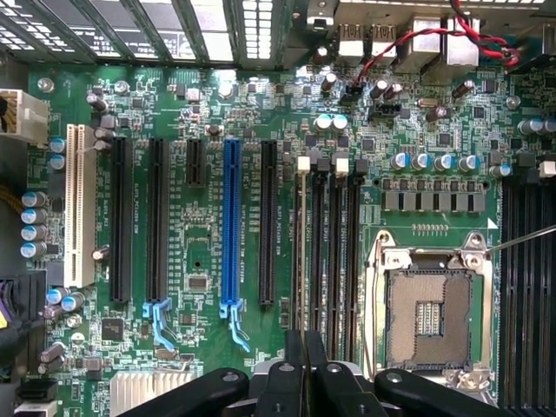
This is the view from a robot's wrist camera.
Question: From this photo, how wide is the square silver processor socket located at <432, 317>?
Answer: About 4.8 cm

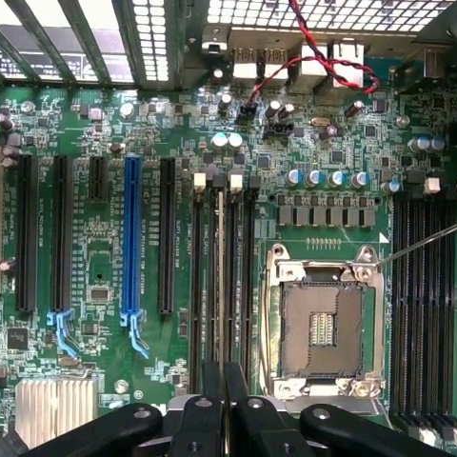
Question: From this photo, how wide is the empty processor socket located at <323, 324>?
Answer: About 4.9 cm

